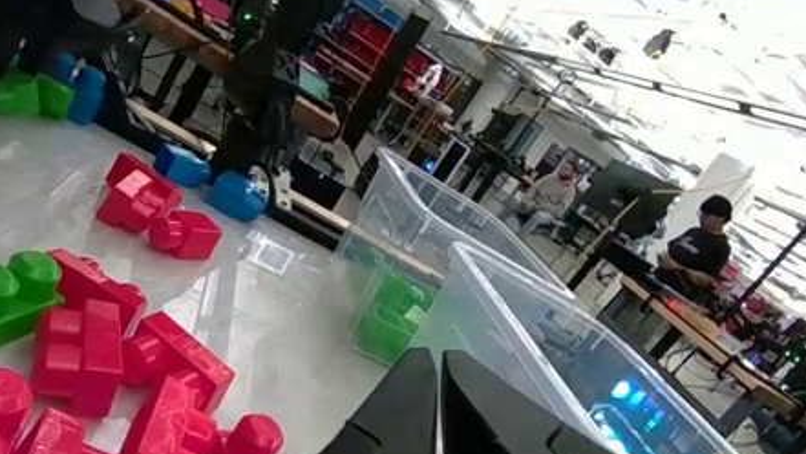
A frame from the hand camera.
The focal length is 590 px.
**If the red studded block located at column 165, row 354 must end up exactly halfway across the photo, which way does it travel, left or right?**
Right.

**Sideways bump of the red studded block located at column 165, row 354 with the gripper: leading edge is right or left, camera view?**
Left.

